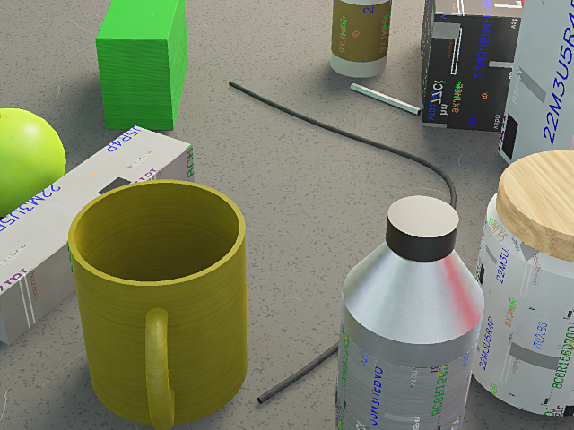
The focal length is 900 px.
**Question:** Tell me the distance between the camera and pixel (524,359). In cm, please. A rough figure will do. Just the number.
**Answer:** 46

**Question:** Estimate the camera's range to pixel (48,192). In cm, please. A rough figure will do. Just the number.
**Answer:** 58

**Question:** Which is at a greater distance from the camera, the mug at (184,308) or pixel (30,267)?
**Answer:** pixel (30,267)

